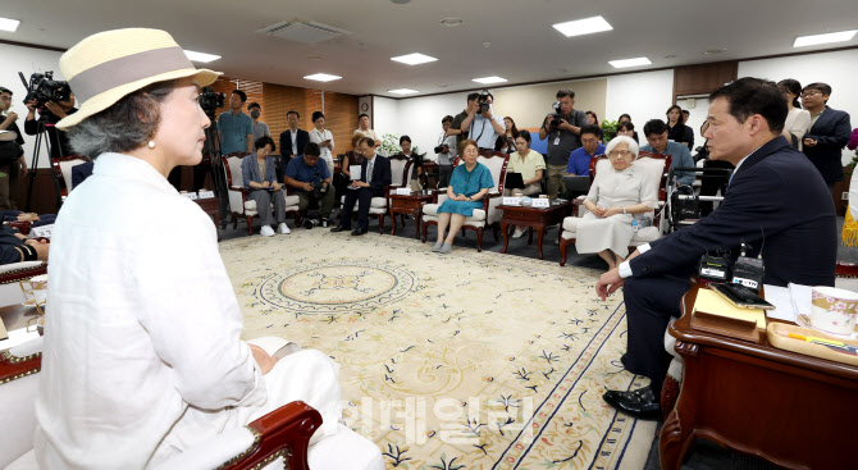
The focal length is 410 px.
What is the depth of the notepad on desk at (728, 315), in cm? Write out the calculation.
Opposite edges: (692, 307), (766, 324)
True size ≈ 19.7 cm
Apparent size = √((766 − 692)² + (324 − 307)²) = 76 px
Depth = focal length × true size ÷ apparent size = 410 × 19.7 ÷ 76 = 106.3 cm
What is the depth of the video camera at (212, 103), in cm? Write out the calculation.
Opposite edges: (223, 92), (207, 117)
True size ≈ 29.7 cm
Apparent size = √((223 − 207)² + (117 − 92)²) = 30 px
Depth = focal length × true size ÷ apparent size = 410 × 29.7 ÷ 30 = 405.9 cm
